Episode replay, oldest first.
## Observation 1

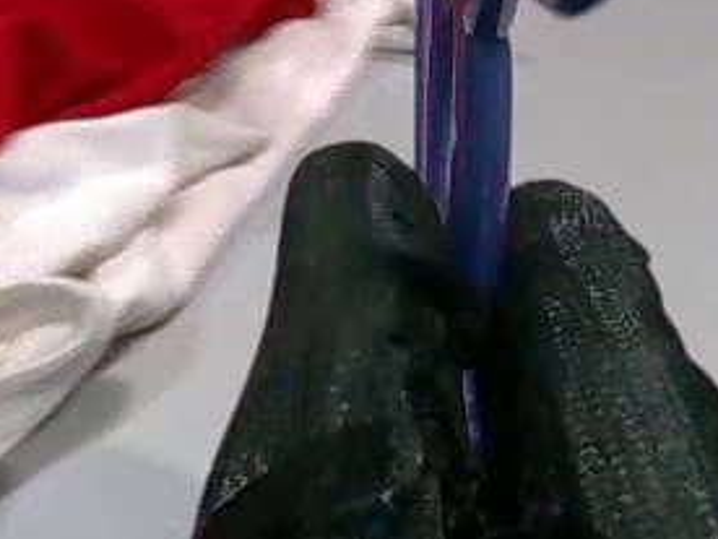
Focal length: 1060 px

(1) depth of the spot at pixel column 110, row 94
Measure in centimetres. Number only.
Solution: 34.2
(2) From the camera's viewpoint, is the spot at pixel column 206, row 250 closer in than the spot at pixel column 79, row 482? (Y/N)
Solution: N
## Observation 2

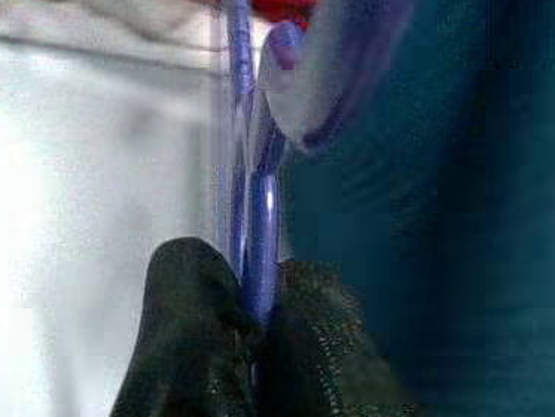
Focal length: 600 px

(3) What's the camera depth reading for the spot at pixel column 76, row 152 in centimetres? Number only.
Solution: 26.9
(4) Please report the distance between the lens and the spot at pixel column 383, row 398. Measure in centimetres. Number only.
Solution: 6.4
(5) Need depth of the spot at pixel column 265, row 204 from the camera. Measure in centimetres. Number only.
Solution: 8.9
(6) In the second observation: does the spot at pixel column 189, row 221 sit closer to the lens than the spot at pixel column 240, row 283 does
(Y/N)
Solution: N
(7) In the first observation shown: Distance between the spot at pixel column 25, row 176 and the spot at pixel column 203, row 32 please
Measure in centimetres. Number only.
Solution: 10.1
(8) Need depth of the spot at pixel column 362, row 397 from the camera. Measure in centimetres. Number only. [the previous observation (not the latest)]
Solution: 6.4
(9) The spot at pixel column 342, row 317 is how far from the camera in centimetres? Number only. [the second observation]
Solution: 7.5
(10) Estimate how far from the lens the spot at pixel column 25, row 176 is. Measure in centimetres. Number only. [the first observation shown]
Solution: 30.0
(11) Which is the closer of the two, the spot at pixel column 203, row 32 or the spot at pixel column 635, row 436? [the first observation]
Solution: spot at pixel column 635, row 436
